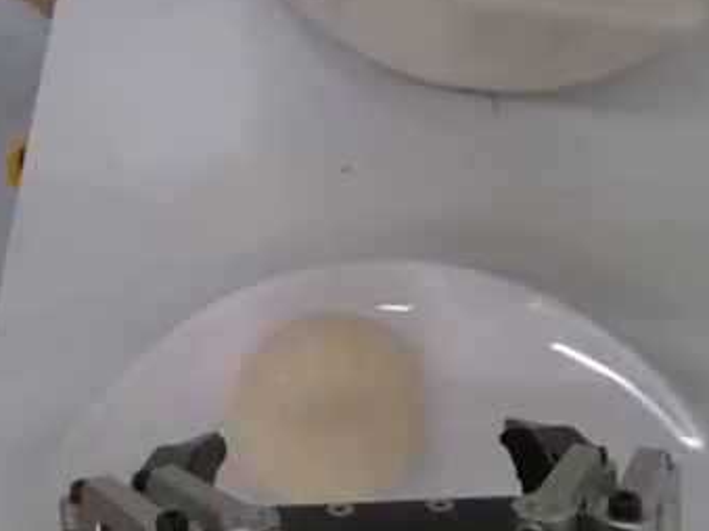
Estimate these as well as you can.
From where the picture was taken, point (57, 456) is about 26.8 cm away.
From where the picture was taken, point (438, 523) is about 15.5 cm away.
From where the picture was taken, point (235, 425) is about 28.8 cm away.
